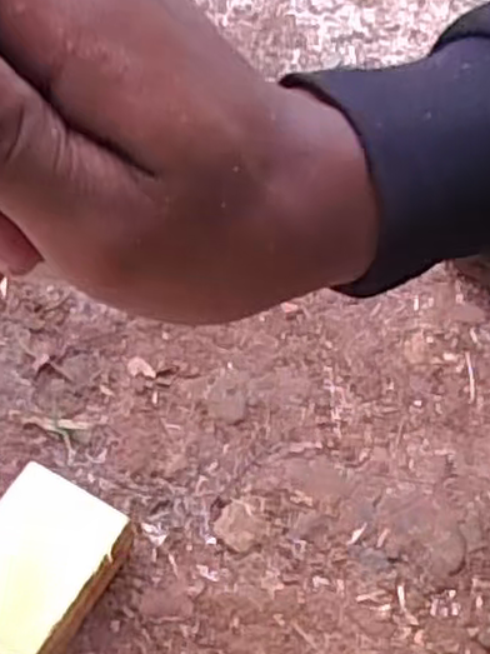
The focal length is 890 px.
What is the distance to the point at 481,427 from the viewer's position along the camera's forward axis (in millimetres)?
476

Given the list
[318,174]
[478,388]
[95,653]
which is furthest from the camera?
[478,388]

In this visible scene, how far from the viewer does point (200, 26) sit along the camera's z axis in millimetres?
188

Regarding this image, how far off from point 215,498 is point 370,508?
79 millimetres

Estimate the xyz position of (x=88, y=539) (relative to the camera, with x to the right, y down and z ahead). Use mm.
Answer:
(-72, 97, 411)

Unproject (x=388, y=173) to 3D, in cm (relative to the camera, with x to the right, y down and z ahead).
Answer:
(3.5, -3.8, 22.0)

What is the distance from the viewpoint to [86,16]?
16.2 centimetres

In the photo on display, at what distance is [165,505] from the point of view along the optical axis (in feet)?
1.494

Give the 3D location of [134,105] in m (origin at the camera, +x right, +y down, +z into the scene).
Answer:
(-0.021, -0.042, 0.167)

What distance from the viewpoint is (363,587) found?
435 millimetres

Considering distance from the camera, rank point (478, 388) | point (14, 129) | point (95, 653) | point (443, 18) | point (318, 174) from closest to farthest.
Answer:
point (14, 129) < point (318, 174) < point (95, 653) < point (478, 388) < point (443, 18)

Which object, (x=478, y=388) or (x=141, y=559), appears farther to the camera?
(x=478, y=388)

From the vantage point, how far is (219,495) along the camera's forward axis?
1.501 feet

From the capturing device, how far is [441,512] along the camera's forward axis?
45.1 centimetres

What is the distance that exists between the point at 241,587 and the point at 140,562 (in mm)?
51

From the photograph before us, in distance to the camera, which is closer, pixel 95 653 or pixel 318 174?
pixel 318 174

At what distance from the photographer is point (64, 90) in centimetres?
16.6

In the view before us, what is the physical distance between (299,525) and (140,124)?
1.030 feet

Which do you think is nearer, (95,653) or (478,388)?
(95,653)

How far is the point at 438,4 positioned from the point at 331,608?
425 mm

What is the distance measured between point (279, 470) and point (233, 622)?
0.078 meters

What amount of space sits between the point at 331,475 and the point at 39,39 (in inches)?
13.20

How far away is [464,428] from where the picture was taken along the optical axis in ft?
1.560
